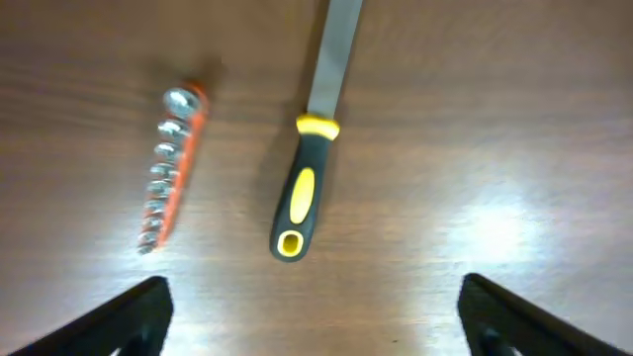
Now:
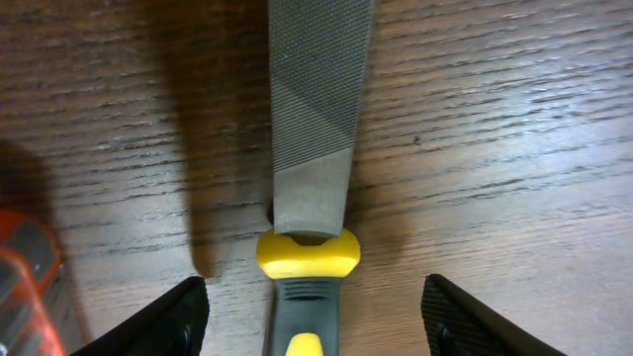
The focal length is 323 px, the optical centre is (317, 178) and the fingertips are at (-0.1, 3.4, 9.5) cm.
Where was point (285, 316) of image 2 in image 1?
[304, 155]
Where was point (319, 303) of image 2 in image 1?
[318, 150]
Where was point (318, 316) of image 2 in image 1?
[316, 158]
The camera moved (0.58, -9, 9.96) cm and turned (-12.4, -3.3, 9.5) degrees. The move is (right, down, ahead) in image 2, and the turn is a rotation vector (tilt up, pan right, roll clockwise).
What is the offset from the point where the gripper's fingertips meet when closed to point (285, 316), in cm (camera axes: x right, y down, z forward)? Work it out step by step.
Same point in image 1: (304, 155)
Lens distortion: small
Corrected for the turn = (304, 155) rotated by (12.4, 3.3, -9.5) degrees = (313, 84)
Parallax in y = 84 - 316 = -232 px
Pixels from centre = 84 - 178 = -94 px
Depth = (focal length * move down - pixels from centre * move ahead) / parallax = (323 * (-9) - (-94) * 9.96) / (-232) = (-2907 - (-936.24)) / (-232) = -1970.76 / (-232) = 8.5 cm
Right of the camera = (x - centre x) * depth / focal length = (285 - 317) * 8.5 / 323 = -0.8 cm
Down from the camera = (y - centre y) * depth / focal length = (316 - 178) * 8.5 / 323 = 3.6 cm
Offset = (right, down, depth) - fingertips = (-0.8, 3.6, 8.5) - (-0.1, 3.4, 9.5) = (-0.7, 0.2, -1.0) cm
Between the fingers? yes
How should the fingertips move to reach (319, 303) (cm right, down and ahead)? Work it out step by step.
Same point in image 1: (318, 150)
Lens distortion: small
Corrected for the turn = (318, 150) rotated by (12.4, 3.3, -9.5) degrees = (326, 76)
Parallax in y = 76 - 303 = -227 px
Pixels from centre = 76 - 178 = -102 px
Depth = (focal length * move down - pixels from centre * move ahead) / parallax = (323 * (-9) - (-102) * 9.96) / (-227) = (-2907 - (-1015.92)) / (-227) = -1891.08 / (-227) = 8.3 cm
Right of the camera = (x - centre x) * depth / focal length = (319 - 317) * 8.3 / 323 = 0.1 cm
Down from the camera = (y - centre y) * depth / focal length = (303 - 178) * 8.3 / 323 = 3.2 cm
Offset = (right, down, depth) - fingertips = (0.1, 3.2, 8.3) - (-0.1, 3.4, 9.5) = (0.2, -0.2, -1.2) cm
Between the fingers? yes
